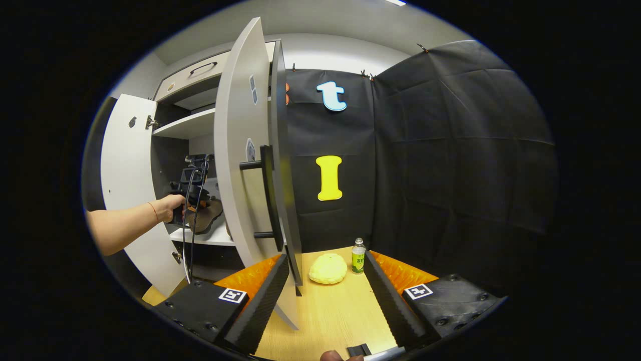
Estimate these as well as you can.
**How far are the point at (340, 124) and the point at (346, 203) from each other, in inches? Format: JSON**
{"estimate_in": 25.1}

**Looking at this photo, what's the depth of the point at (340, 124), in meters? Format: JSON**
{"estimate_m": 1.047}

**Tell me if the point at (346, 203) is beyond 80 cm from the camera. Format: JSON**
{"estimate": true}

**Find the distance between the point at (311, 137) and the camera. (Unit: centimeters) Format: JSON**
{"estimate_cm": 101.6}

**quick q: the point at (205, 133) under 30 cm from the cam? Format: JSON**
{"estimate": false}

